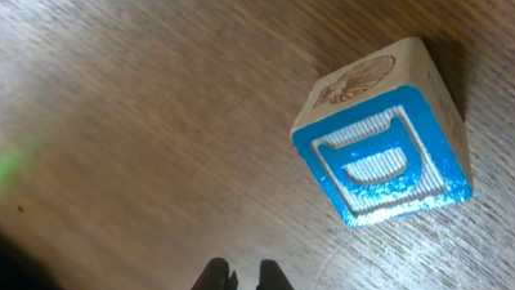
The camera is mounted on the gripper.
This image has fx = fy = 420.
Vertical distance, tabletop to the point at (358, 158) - 3 cm
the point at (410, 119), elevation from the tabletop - 3 cm
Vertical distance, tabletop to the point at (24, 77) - 0 cm
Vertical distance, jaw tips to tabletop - 5 cm
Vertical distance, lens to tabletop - 11 cm
